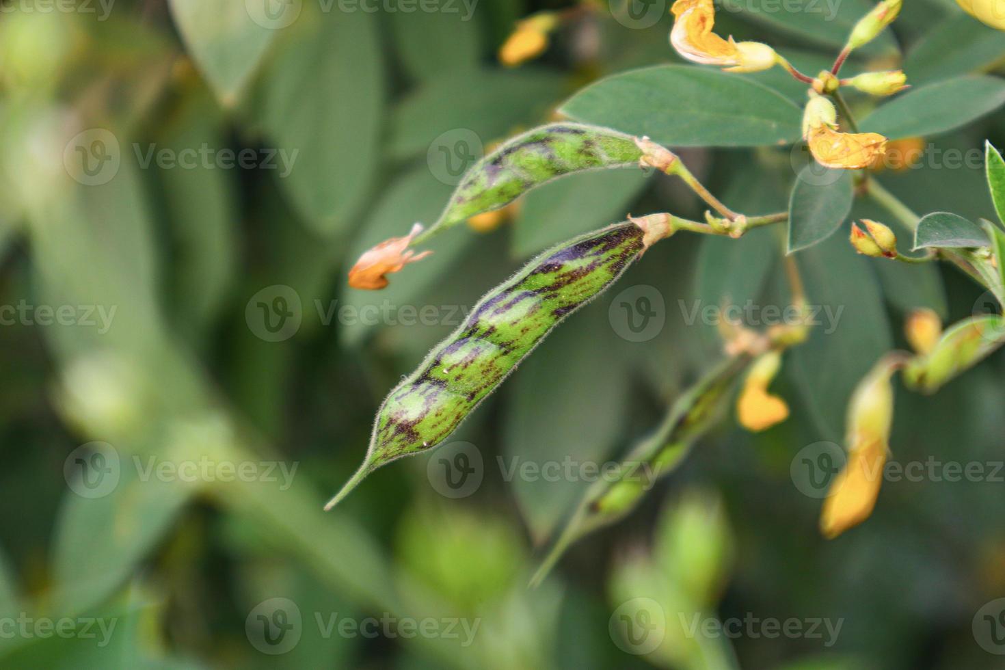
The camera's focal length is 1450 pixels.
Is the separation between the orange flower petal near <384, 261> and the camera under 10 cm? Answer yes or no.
No.
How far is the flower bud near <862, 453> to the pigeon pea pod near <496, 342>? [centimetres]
7.3 cm.
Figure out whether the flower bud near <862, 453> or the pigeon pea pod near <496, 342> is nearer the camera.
The pigeon pea pod.
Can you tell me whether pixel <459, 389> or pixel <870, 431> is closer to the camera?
Pixel <459, 389>.
